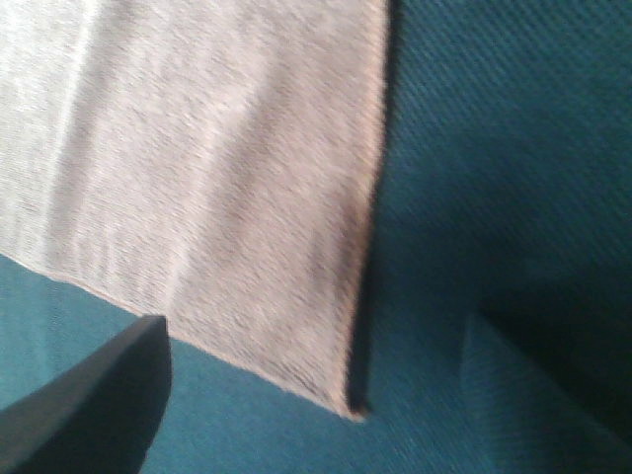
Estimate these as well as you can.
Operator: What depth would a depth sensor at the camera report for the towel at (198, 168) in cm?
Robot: approximately 15.6 cm
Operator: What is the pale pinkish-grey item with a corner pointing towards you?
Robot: It is a piece of soft cloth, like a small towel.
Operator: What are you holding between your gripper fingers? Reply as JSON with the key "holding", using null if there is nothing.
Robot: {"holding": null}
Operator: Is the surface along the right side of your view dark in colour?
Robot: Yes, the surface there is dark.
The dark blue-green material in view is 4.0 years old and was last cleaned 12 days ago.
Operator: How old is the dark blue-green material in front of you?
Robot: 4.0 years old
